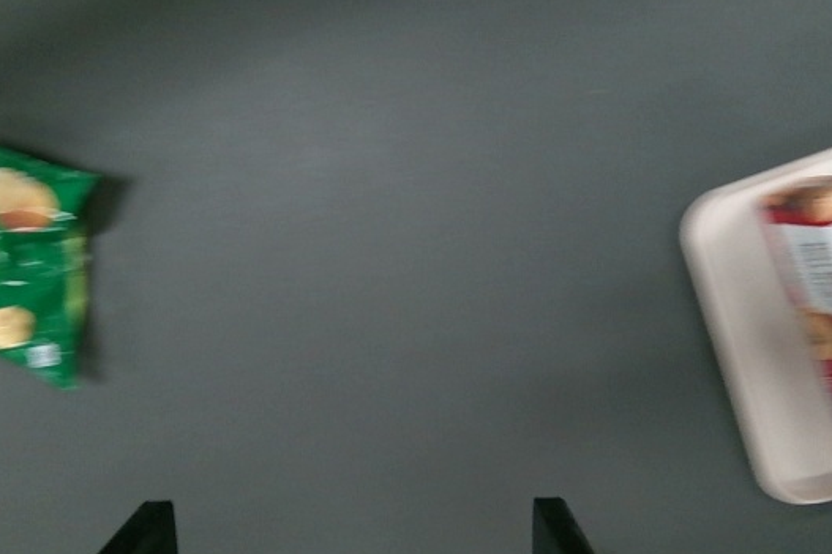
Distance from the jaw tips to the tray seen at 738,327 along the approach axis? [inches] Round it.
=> Roughly 12 in ahead of the tips.
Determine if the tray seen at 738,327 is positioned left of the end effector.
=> Nope.
